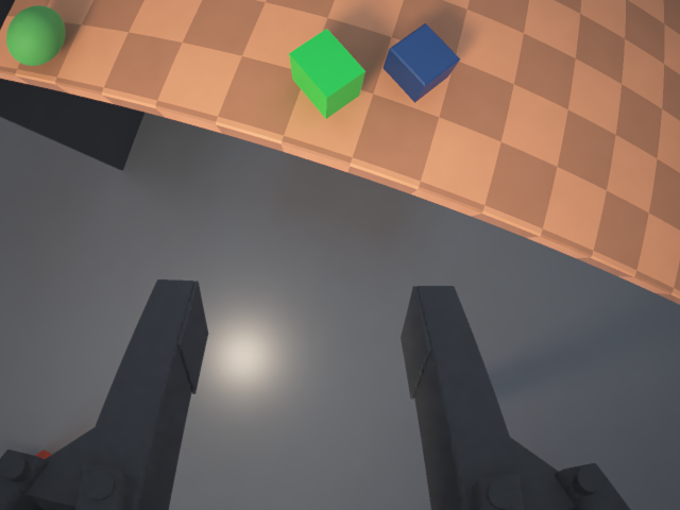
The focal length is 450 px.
Q1. What depth would a depth sensor at the camera report for pixel <90, 149>?
A1. 1.03 m

Q2. What depth would a depth sensor at the camera report for the ball at pixel <35, 35>?
A2. 0.28 m

Q3. What depth would a depth sensor at the camera report for the block at pixel <326, 72>?
A3. 0.29 m

